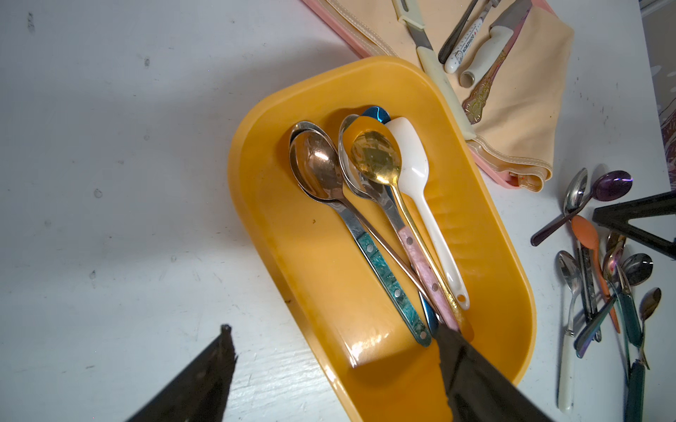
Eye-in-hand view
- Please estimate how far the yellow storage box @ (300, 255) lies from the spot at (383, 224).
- Approx. 3.1 inches.
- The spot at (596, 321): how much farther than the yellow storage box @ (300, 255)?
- Approx. 4.4 inches.
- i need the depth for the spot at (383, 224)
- Approx. 8.5 inches.
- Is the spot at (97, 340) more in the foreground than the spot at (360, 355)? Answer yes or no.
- Yes.
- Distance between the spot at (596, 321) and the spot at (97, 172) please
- Approx. 21.3 inches.
